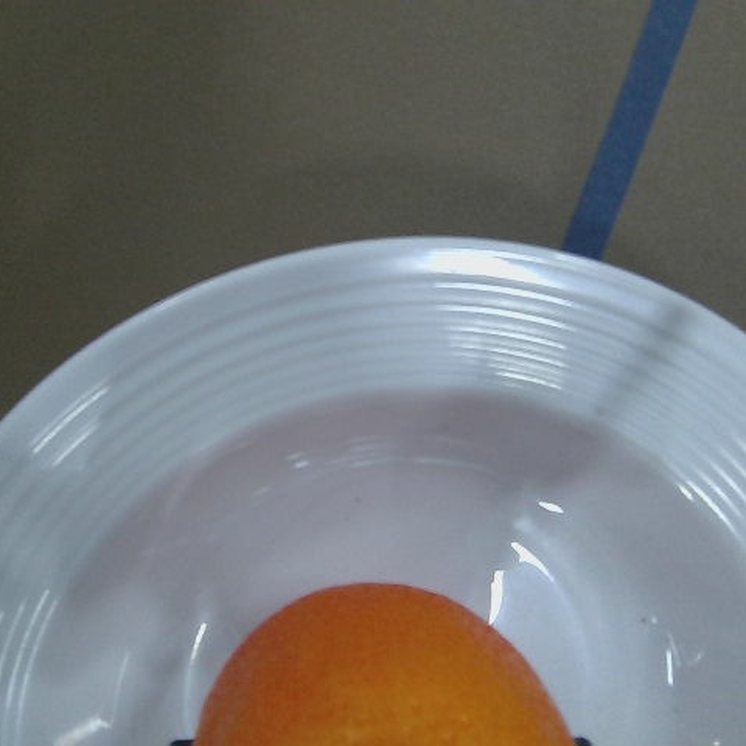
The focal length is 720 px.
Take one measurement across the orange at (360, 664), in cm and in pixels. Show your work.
Physical span ≈ 5.5 cm
Opposite edges: (227, 664), (527, 664)
Span in the image = 527 - 227 = 300 px
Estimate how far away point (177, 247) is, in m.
0.162
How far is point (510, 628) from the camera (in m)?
0.169
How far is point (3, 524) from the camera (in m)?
0.134
